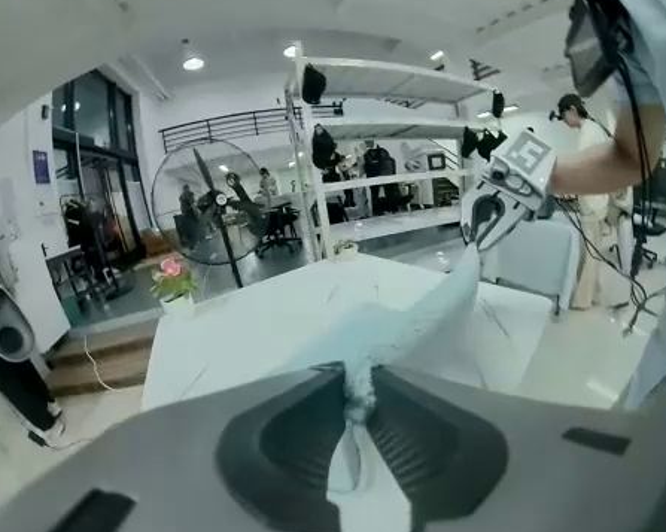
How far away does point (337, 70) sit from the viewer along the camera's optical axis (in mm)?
1253

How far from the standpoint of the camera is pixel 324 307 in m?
0.51

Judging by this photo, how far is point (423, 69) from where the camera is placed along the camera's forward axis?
1310 mm

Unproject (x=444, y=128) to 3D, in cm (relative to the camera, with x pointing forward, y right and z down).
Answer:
(163.0, 96.0, -120.4)

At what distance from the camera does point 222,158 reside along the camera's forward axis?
49.98 inches

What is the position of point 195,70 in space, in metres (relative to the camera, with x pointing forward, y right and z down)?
(4.500, -3.915, -5.299)

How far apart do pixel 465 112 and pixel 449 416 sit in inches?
118.08

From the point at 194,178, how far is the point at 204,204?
17.1 centimetres

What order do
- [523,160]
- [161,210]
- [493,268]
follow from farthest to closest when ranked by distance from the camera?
[493,268] → [161,210] → [523,160]

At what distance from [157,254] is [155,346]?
5581 millimetres

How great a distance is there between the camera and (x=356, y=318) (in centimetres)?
44.9

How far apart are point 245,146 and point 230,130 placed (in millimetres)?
697

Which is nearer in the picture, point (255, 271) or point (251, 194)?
point (251, 194)

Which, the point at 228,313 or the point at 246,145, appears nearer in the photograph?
the point at 228,313

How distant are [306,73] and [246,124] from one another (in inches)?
247.72

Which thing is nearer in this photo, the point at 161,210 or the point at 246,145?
the point at 161,210

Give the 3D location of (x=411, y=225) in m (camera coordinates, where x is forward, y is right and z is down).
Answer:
(1.640, 0.603, -0.310)

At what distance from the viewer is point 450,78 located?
1.38m

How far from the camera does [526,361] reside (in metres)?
0.24

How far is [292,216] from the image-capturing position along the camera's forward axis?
114.24 inches

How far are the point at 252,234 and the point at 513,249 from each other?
6.264 feet

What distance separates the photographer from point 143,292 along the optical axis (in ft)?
7.46

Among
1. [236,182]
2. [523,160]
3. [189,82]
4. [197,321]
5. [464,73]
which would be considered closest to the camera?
[523,160]
